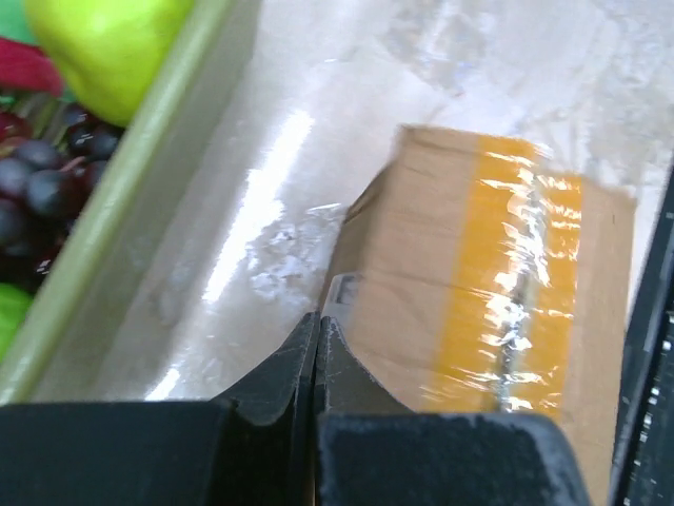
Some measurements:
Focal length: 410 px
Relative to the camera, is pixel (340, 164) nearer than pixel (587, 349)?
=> nope
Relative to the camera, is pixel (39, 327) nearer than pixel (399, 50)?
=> yep
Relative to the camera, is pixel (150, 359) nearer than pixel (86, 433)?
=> nope
